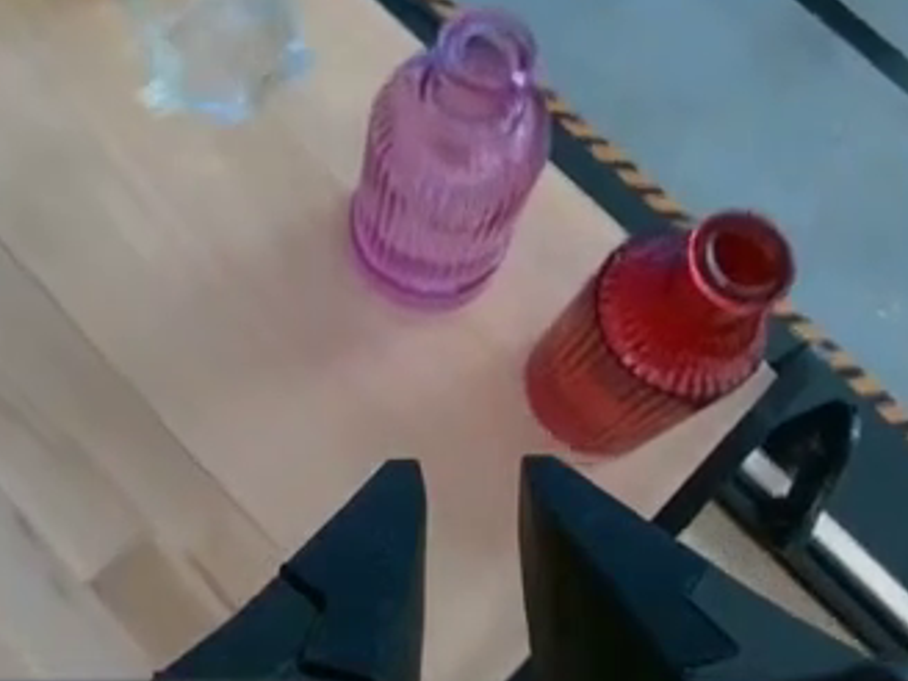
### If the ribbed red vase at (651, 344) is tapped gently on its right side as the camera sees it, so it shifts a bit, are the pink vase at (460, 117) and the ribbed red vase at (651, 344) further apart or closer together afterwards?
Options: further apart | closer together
closer together

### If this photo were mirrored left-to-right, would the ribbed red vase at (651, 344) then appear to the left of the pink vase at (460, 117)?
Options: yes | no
yes

